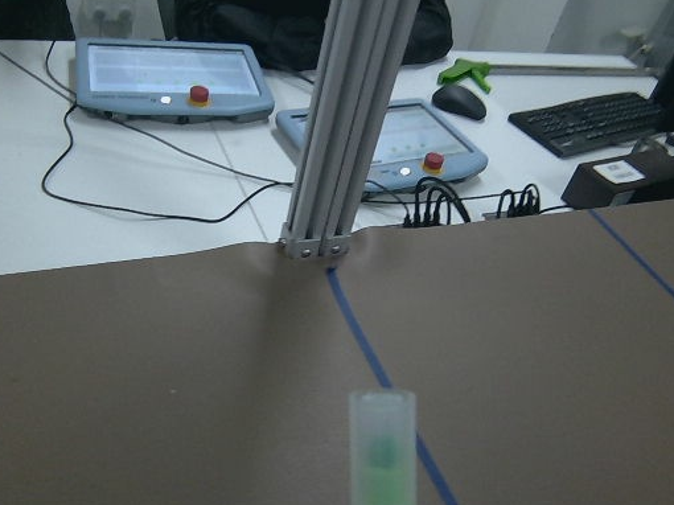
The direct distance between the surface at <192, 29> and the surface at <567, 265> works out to 852 millimeters.
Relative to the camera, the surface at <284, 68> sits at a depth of 1161 millimeters.
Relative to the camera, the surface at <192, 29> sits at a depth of 1192 millimeters.
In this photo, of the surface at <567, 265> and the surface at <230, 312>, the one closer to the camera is the surface at <230, 312>.
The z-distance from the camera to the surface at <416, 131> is 1042 millimeters.
